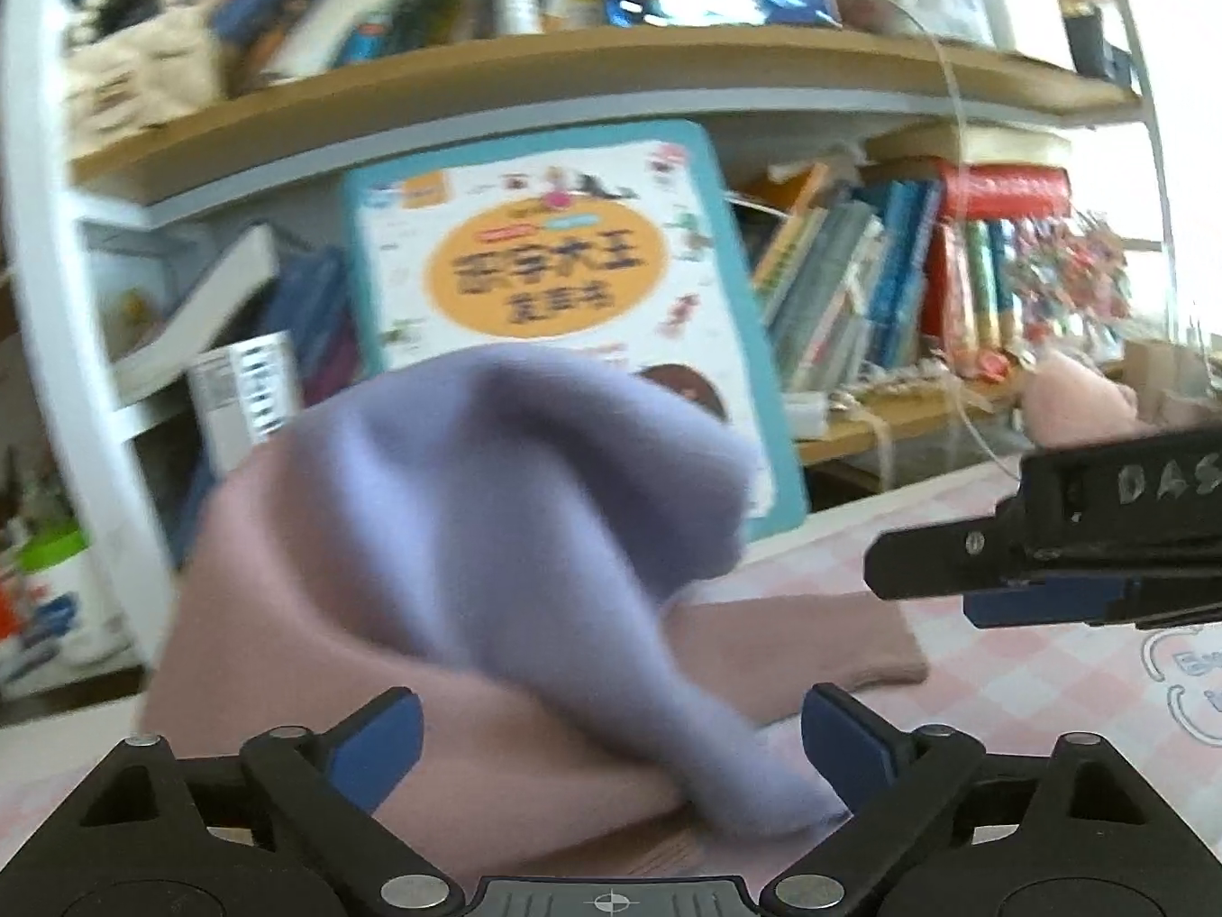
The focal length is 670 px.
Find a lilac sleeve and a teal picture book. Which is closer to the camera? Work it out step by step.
Lilac sleeve: pixel (524, 532), depth ≈ 23.1 cm
Teal picture book: pixel (560, 288), depth ≈ 38.0 cm
Depths: 23.1 < 38.0
Closer: lilac sleeve
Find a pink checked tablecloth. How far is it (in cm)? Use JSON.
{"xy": [1055, 685], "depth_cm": 22.8}
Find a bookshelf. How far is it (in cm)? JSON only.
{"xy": [524, 90], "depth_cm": 38.0}
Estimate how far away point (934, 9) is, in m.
0.335
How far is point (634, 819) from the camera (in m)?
0.188
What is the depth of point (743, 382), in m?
0.406
